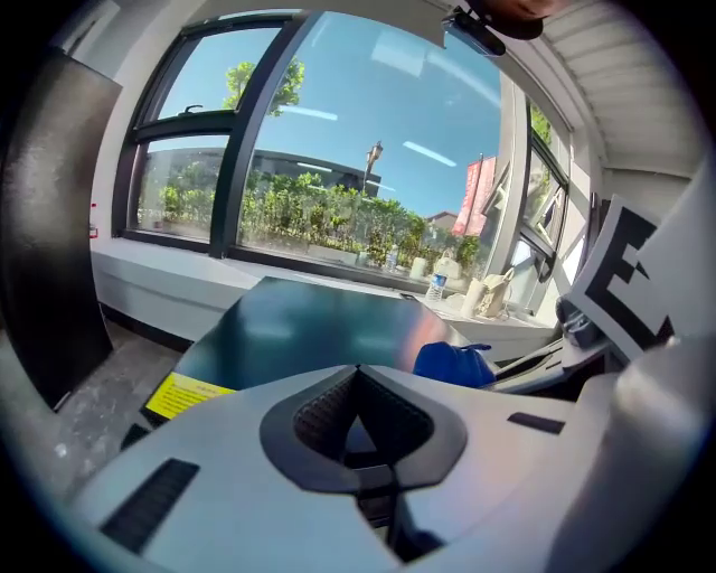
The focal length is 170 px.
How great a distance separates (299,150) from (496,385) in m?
1.021

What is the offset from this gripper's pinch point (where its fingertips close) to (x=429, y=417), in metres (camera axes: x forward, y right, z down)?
(-0.057, 0.020, -0.001)

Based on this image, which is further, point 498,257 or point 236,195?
point 498,257

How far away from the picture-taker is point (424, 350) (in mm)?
172

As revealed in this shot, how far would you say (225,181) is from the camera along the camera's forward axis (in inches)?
21.89

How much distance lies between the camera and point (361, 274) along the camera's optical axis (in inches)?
33.64

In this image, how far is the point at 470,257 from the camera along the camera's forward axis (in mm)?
1087

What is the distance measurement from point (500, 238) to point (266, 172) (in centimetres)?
153.1

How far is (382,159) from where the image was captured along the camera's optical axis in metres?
0.777

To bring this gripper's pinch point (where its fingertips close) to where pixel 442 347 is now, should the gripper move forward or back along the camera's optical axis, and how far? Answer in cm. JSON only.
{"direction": "forward", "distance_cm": 5.1}

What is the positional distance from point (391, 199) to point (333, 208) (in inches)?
12.39

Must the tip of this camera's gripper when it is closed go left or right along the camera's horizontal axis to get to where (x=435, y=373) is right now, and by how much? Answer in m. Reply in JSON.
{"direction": "right", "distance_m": 0.069}

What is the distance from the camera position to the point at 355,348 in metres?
0.216

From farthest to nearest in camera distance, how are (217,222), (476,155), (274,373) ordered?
(476,155) → (217,222) → (274,373)

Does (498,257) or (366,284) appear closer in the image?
(366,284)

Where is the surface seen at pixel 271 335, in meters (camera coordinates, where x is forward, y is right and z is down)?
(0.195, -0.107, 0.064)

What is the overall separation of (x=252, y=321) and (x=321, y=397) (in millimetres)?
184

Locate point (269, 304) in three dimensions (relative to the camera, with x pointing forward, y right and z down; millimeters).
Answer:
(259, -143, 34)

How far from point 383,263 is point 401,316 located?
64.8 cm

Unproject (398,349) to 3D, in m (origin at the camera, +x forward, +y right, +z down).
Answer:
(0.236, 0.062, 0.096)

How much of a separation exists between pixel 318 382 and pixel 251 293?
0.254m

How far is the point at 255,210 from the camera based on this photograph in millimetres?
743

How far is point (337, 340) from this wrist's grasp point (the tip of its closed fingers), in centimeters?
12.1

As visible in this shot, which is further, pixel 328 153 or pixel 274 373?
pixel 328 153

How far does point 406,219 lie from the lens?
0.915m

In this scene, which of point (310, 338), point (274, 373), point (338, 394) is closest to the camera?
point (338, 394)

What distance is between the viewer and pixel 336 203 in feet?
2.671
